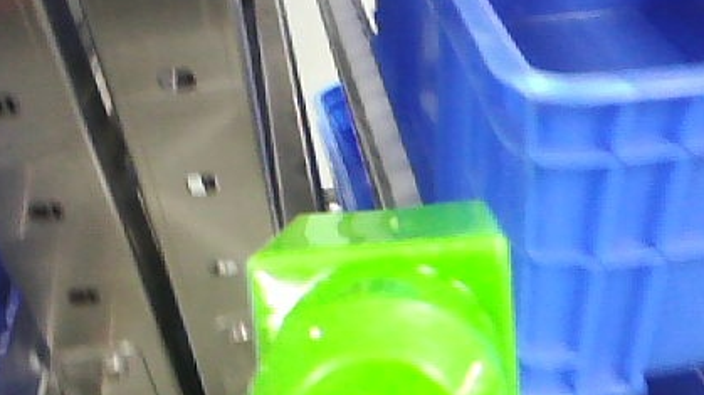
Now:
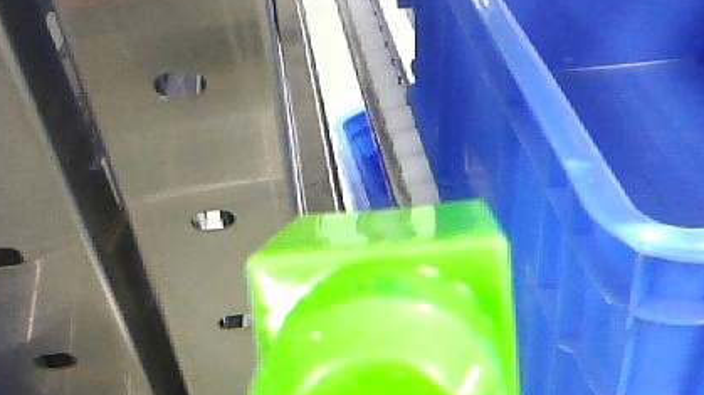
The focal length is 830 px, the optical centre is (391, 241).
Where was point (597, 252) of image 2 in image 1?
[502, 112]
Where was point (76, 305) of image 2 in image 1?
[58, 160]
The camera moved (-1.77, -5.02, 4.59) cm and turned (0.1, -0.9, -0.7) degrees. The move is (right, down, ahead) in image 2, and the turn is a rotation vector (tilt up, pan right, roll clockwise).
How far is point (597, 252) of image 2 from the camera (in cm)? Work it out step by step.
Match in image 1: (502, 112)
Lens distortion: small
With the camera's turn undone = (502, 112) rotated by (-0.1, 0.9, 0.7) degrees = (517, 115)
Shift in y = 115 - 252 = -137 px
Pixels from centre = 115 - 241 = -126 px
Depth = (focal length * move down - pixels from centre * move ahead) / shift = (830 * (-5.02) - (-126) * 4.59) / (-137) = (-4166.6 - (-578.34)) / (-137) = -3588.26 / (-137) = 26.2 cm
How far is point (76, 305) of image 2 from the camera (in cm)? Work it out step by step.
Match in image 1: (58, 160)
Lens distortion: small
With the camera's turn undone = (58, 160) rotated by (-0.1, 0.9, 0.7) degrees = (74, 158)
Shift in y = 158 - 305 = -147 px
Pixels from centre = 158 - 241 = -83 px
Depth = (focal length * move down - pixels from centre * move ahead) / shift = (830 * (-5.02) - (-83) * 4.59) / (-147) = (-4166.6 - (-380.97)) / (-147) = -3785.63 / (-147) = 25.8 cm
